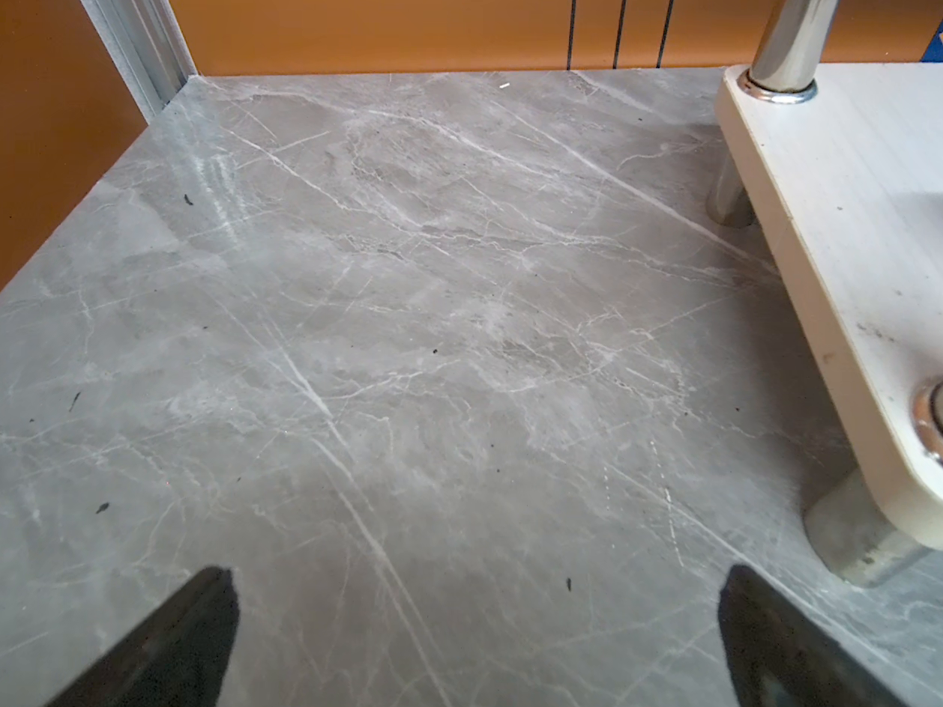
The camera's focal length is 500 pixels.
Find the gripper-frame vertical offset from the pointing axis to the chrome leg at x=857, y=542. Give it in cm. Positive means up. -3.3
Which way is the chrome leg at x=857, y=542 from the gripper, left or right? right
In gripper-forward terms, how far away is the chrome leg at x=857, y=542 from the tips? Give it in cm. 3.7
